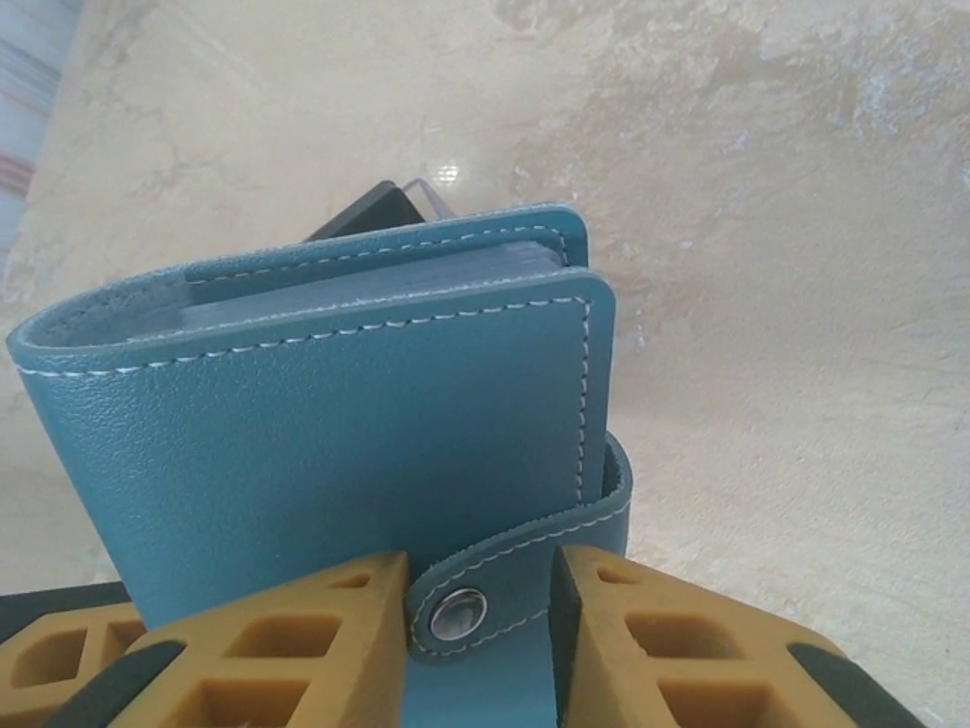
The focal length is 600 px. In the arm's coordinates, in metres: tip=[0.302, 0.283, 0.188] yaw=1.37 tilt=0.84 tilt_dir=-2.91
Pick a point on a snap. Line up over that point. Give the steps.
Snap: at (452, 616)
Going straight down, the gripper lands at: (485, 575)
Error right in the image ≈ -0.002 m
Error up in the image ≈ -0.005 m
Image right, in the arm's axes = (cos(yaw), sin(yaw)) = (cos(1.37), sin(1.37)) = (0.199, 0.980)
Image up, in the arm's axes = (-sin(yaw), cos(yaw)) = (-0.980, 0.199)
Move = error right · image right + error up · image up = -0.002 · (0.199, 0.980) + (-0.005) · (-0.980, 0.199) = (0.005, -0.003) m
Target = tip + move = (0.302, 0.283) + (0.005, -0.003) = (0.307, 0.280) m
Distance to move = √(0.005² + (-0.003)²) = 0.006 m
Already lined up (within 0.02 m)? 0.006 < 0.02, so yes
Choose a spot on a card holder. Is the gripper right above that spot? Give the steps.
Card holder: at (334, 423)
Going straight down, the gripper lands at: (485, 575)
Error right in the image ≈ -0.004 m
Error up in the image ≈ 0.020 m
Image right, in the arm's axes = (cos(yaw), sin(yaw)) = (cos(1.37), sin(1.37)) = (0.199, 0.980)
Image up, in the arm's axes = (-sin(yaw), cos(yaw)) = (-0.980, 0.199)
Move = error right · image right + error up · image up = -0.004 · (0.199, 0.980) + 0.020 · (-0.980, 0.199) = (-0.020, 0.000) m
Target = tip + move = (0.302, 0.283) + (-0.020, 0.000) = (0.282, 0.283) m
Distance to move = √((-0.020)² + 0.000²) = 0.02000 m
Lined up (within 0.02 m)? 0.02000 ≥ 0.02, so no
